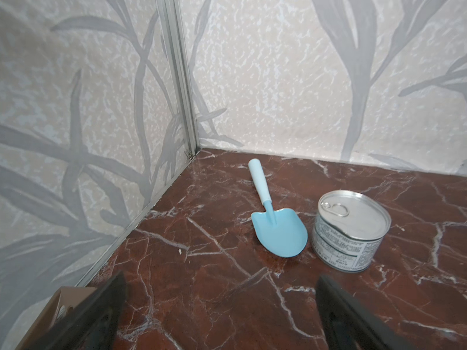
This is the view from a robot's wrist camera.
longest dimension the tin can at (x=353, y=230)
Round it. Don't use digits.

ten centimetres

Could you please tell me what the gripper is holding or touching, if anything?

The gripper doesn't appear to be holding or touching anything.

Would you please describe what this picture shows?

A light blue toy-like shovel and a metal can with a pull-tab lid sit on a reddish-brown marbled surface, in front of pale walls with a grey branch-like pattern, with dark gripper fingers at the bottom edge.

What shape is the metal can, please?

A short, wide cylinder

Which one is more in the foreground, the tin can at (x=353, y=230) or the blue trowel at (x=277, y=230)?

the tin can

